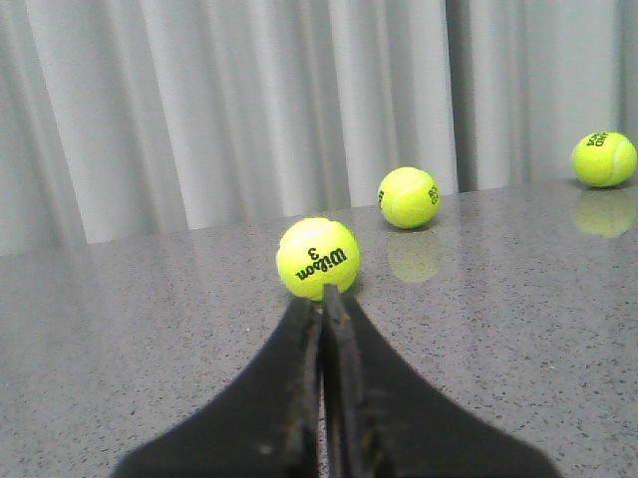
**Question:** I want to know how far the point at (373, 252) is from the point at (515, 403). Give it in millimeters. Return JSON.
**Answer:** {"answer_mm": 251}

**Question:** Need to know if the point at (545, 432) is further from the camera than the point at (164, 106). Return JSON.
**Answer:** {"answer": false}

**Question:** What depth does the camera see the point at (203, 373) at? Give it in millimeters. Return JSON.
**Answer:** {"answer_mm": 321}

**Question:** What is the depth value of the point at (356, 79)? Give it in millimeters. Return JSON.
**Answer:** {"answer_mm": 628}

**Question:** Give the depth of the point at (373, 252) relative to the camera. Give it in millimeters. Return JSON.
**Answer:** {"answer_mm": 490}

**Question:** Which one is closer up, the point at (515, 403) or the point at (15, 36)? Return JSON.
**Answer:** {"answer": "point at (515, 403)"}

